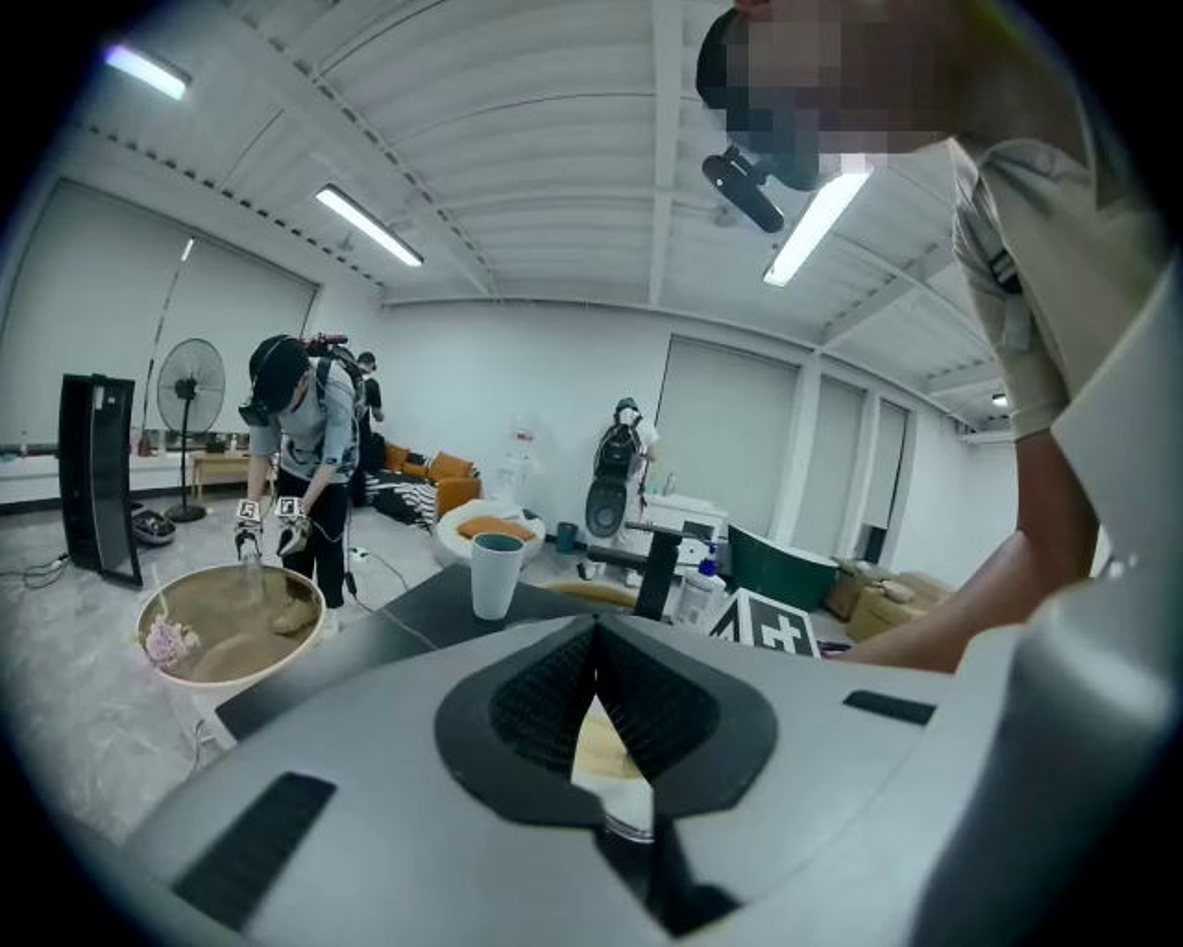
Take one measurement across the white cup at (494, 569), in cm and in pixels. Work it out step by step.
Physical span: about 13.5 cm
Opposite edges: (484, 619), (501, 535)
Span in pixels = sqrt((501 - 484)^2 + (619 - 535)^2) = 86 px
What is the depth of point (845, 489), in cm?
268.0
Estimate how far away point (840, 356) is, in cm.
236.3
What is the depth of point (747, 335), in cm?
272.0
